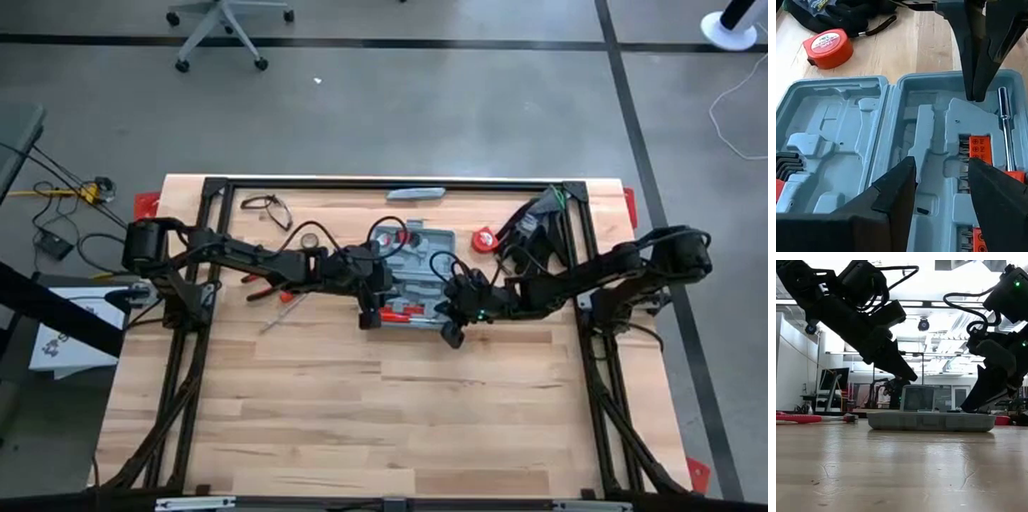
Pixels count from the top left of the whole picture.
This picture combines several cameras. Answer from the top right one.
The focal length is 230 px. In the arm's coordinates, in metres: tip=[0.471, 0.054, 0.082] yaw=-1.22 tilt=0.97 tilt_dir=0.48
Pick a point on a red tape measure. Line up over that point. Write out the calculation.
Red tape measure: at (826, 47)
Going straight down, the gripper lands at: (953, 208)
Gap right in the image ≈ -0.148 m
Gap up in the image ≈ 0.207 m
Image right, in the arm's axes = (cos(yaw), sin(yaw)) = (cos(-1.22), sin(-1.22)) = (0.344, -0.939)
Image up, in the arm's axes = (-sin(yaw), cos(yaw)) = (0.939, 0.344)
Move = gap right · image right + gap up · image up = -0.148 · (0.344, -0.939) + 0.207 · (0.939, 0.344) = (0.143, 0.210) m
Target = tip + move = (0.471, 0.054) + (0.143, 0.210) = (0.614, 0.264) m
Distance to move = √(0.143² + 0.210²) = 0.254 m
Lined up before moving (within 0.02 m)? 0.254 ≥ 0.02, so no
